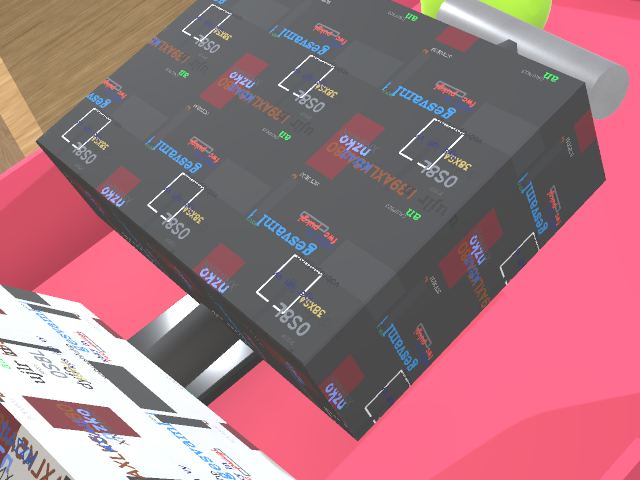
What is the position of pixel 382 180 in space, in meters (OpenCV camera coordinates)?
(0.025, -0.024, 0.400)

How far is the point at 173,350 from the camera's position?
0.457 metres

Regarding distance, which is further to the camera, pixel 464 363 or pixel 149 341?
pixel 149 341

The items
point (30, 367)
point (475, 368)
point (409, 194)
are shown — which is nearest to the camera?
point (30, 367)

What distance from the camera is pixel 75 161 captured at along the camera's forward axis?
18.77 inches

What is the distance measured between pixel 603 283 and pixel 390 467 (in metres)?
0.136

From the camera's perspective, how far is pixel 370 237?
0.385m

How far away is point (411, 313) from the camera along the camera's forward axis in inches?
15.32

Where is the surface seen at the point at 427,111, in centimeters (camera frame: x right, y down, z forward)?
(4.4, -5.3, 41.4)

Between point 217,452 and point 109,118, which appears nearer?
point 217,452

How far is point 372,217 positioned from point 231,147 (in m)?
0.086

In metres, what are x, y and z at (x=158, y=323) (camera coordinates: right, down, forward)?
(-0.086, 0.044, 0.535)

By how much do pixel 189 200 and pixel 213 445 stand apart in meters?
0.139

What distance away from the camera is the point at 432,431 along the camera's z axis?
17.19 inches

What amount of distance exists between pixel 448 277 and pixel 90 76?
286.9 centimetres

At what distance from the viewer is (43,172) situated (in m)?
0.588

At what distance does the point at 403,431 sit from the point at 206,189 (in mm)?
136

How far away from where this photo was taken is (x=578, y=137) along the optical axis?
1.343 ft

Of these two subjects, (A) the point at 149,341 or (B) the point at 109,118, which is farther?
(A) the point at 149,341

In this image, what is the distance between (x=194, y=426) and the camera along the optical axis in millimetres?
332

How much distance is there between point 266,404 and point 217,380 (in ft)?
0.092

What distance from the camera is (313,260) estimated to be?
0.388m

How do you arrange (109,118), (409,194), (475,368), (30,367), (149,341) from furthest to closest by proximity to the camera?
1. (149,341)
2. (109,118)
3. (475,368)
4. (409,194)
5. (30,367)
